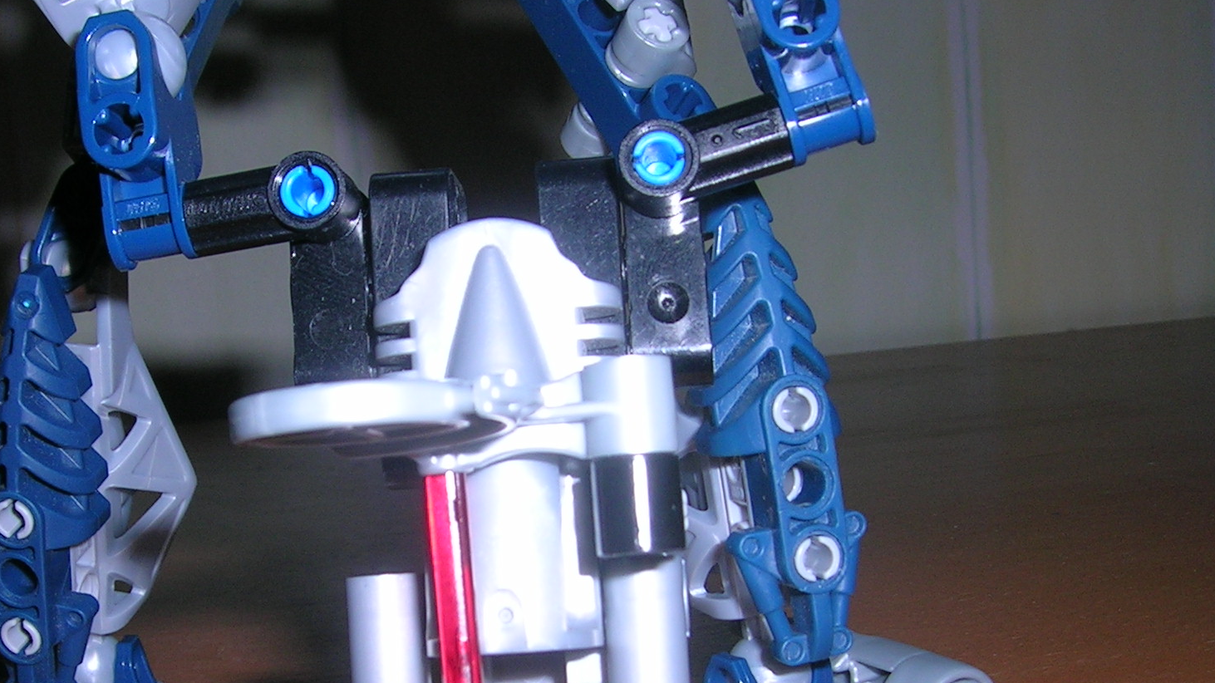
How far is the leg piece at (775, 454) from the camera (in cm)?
18.5
